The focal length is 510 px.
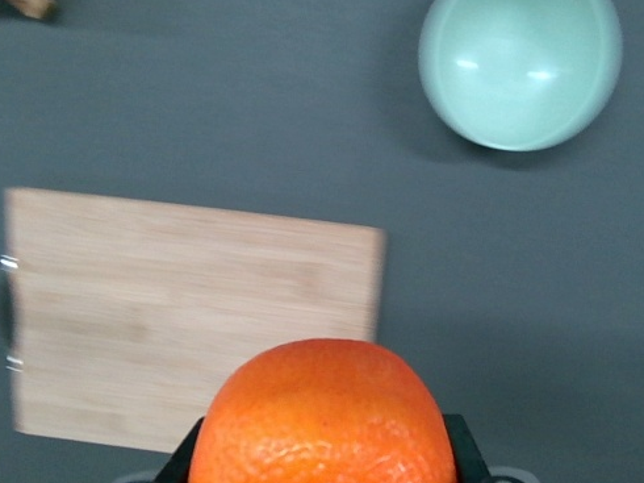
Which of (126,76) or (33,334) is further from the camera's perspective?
(33,334)

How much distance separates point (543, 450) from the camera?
0.46 m

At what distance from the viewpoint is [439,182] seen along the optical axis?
0.44m

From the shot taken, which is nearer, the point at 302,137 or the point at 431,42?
the point at 431,42

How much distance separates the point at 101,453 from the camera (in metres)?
0.52

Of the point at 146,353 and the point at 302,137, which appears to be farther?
the point at 146,353

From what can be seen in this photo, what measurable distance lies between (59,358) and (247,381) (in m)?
0.44

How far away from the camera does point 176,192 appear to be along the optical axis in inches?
18.48

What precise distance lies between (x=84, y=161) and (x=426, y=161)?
0.996 feet

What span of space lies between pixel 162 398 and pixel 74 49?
1.047ft

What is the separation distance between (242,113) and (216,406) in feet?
1.18

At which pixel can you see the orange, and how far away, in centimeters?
(322, 445), 10.8 centimeters

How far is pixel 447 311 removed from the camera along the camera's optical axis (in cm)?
45.5

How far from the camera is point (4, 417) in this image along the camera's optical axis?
20.73 inches

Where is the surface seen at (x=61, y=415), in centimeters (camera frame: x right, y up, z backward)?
(-25.2, -16.9, -50.6)

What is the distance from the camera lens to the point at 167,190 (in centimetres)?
47.0

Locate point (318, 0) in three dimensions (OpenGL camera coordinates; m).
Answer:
(-0.002, 0.198, -0.430)

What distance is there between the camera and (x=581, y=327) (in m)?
0.44
